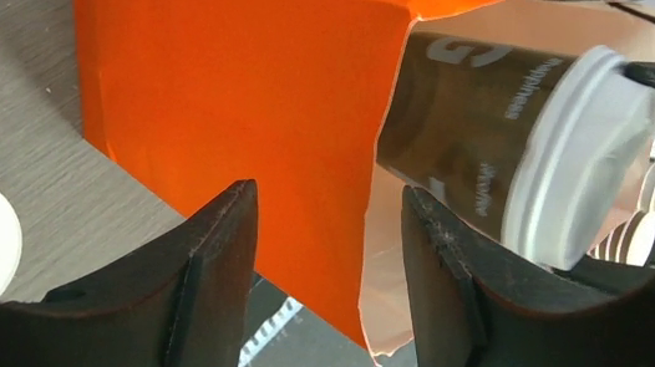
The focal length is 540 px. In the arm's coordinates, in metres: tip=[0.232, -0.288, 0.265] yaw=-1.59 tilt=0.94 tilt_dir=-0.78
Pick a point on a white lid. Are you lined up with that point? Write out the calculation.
White lid: pixel (594, 128)
Spot straight below the gripper: (50, 79)
Gap right in the image: about 0.083 m
Gap up in the image: about 0.009 m (as if seen from straight overhead; perspective puts the point's pixel below the landing spot)
Image right, in the arm's axes = (cos(yaw), sin(yaw)) = (cos(-1.59), sin(-1.59)) = (-0.019, -1.000)
Image up, in the arm's axes = (-sin(yaw), cos(yaw)) = (1.000, -0.019)
Move = gap right * image right + gap up * image up = 0.083 * (-0.019, -1.000) + 0.009 * (1.000, -0.019) = (0.007, -0.083) m
Target = tip + move = (0.232, -0.288) + (0.007, -0.083) = (0.239, -0.371) m
Length of the move = sqrt(0.007^2 + (-0.083)^2) = 0.083 m
Lined up (within 0.02 m)? 0.083 >= 0.02, so no
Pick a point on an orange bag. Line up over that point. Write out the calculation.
Orange bag: pixel (238, 64)
Spot straight below the gripper: (50, 79)
Gap right in the image: about 0.012 m
Gap up in the image: about 0.026 m
Image right, in the arm's axes = (cos(yaw), sin(yaw)) = (cos(-1.59), sin(-1.59)) = (-0.019, -1.000)
Image up, in the arm's axes = (-sin(yaw), cos(yaw)) = (1.000, -0.019)
Move = gap right * image right + gap up * image up = 0.012 * (-0.019, -1.000) + 0.026 * (1.000, -0.019) = (0.026, -0.012) m
Target = tip + move = (0.232, -0.288) + (0.026, -0.012) = (0.258, -0.300) m
Length of the move = sqrt(0.026^2 + (-0.012)^2) = 0.029 m
Lined up before the move (within 0.02 m)? 0.029 >= 0.02, so no
